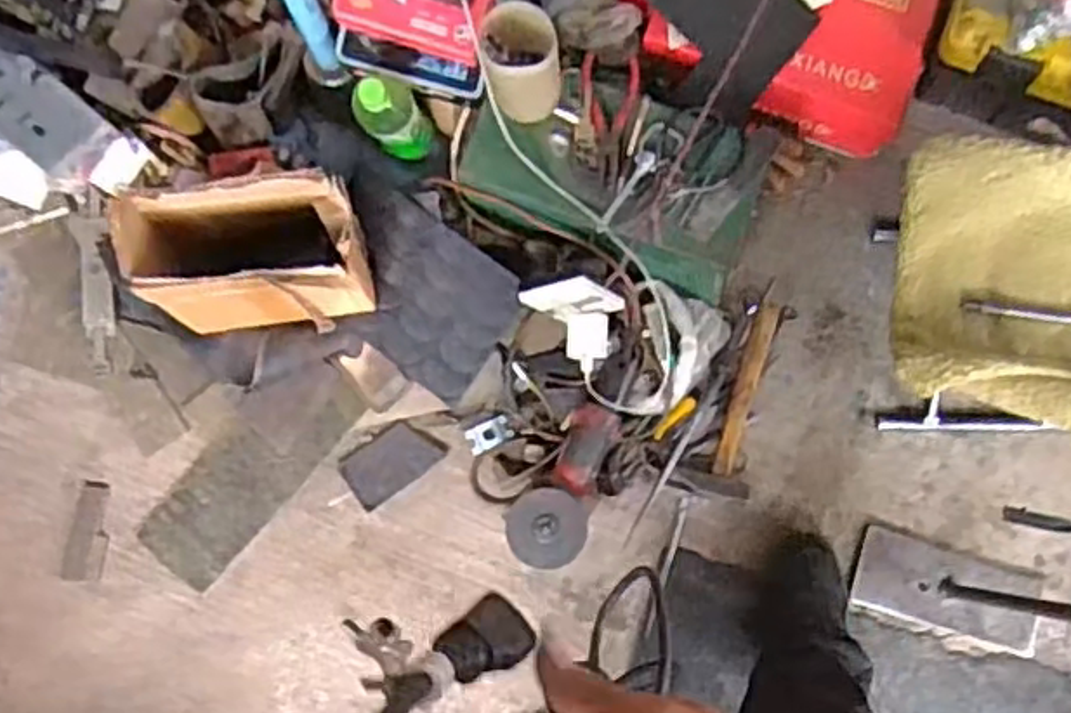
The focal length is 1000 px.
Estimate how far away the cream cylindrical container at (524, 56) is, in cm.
102.5
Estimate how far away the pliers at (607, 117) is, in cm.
108.6
